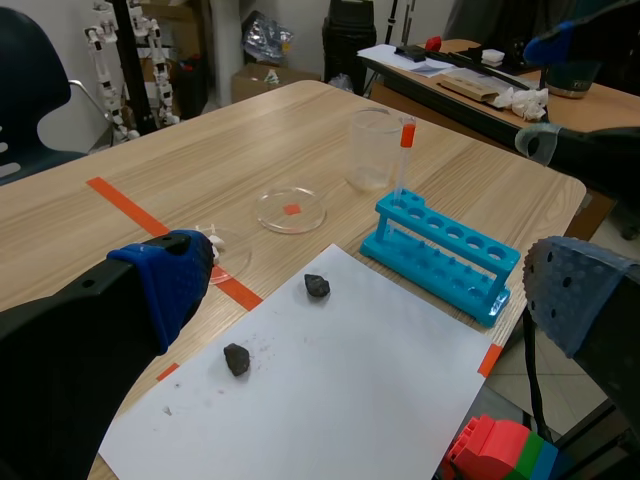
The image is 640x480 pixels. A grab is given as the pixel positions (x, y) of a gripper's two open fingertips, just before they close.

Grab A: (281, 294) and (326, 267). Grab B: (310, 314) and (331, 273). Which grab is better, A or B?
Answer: B

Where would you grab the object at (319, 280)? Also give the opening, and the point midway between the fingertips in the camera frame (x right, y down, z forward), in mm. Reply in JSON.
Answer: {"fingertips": [[287, 282], [344, 297]], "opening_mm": 62, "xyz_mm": [-8, 44, 407]}

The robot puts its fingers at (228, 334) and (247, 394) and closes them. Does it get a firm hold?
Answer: Yes

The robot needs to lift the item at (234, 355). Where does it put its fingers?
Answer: [[212, 366], [262, 357]]

